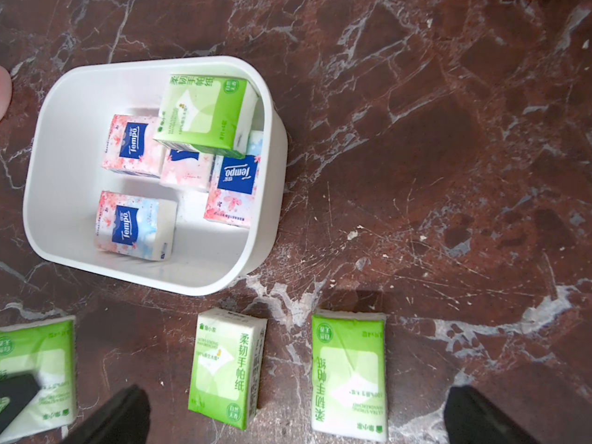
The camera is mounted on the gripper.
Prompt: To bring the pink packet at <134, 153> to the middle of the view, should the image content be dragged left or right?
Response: Right.

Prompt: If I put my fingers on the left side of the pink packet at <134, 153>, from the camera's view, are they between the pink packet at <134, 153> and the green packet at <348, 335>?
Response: No.

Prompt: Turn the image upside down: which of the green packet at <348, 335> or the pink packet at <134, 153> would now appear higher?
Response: The green packet.

